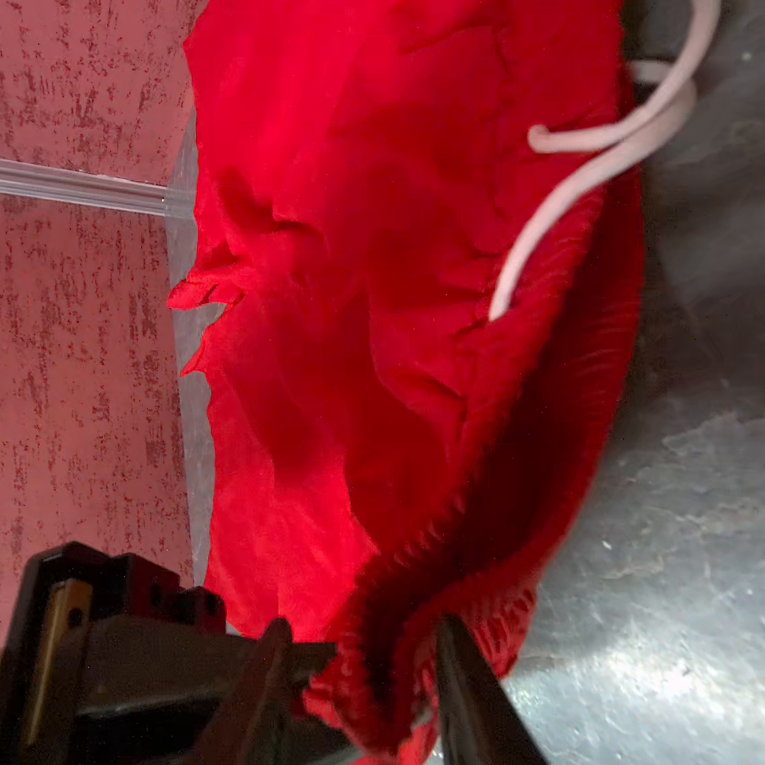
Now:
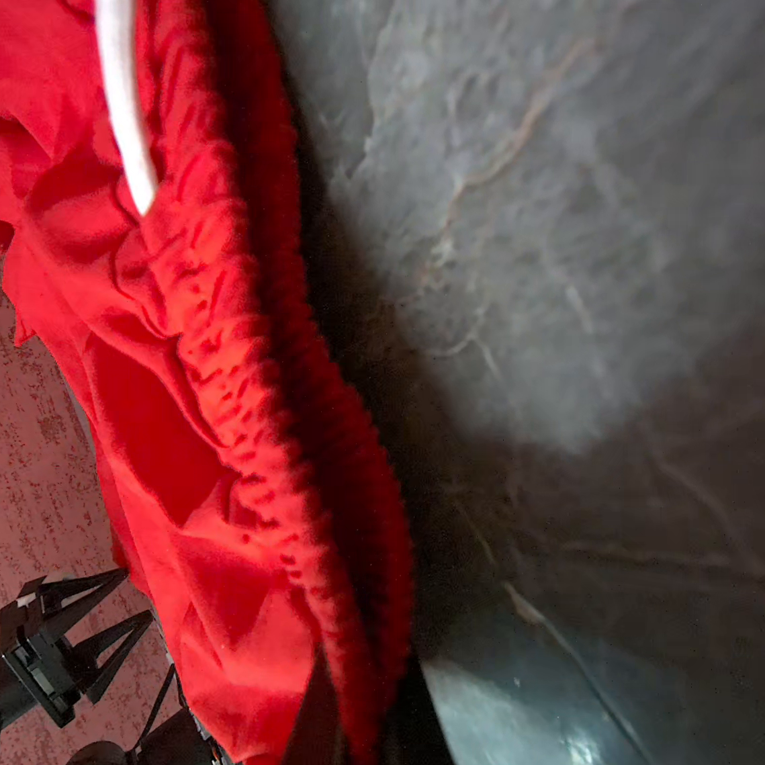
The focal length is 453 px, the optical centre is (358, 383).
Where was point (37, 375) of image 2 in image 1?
[156, 401]
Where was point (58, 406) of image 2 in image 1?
[167, 436]
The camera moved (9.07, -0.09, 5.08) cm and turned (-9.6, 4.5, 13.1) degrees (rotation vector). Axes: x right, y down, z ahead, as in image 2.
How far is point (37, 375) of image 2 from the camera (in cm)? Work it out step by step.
In image 1: (156, 401)
Lens distortion: small
Without the rotation = (156, 401) rotated by (9.6, -4.5, -13.1) degrees = (113, 376)
Disparity in x = 113 - 37 = 76 px
Pixels from centre = 113 - 358 = -245 px
Depth = (focal length * move right - pixels from centre * move ahead) / disparity = (453 * 9.07 - (-245) * 5.08) / 76 = (4108.71 - (-1244.6)) / 76 = 5353.31 / 76 = 70.4 cm
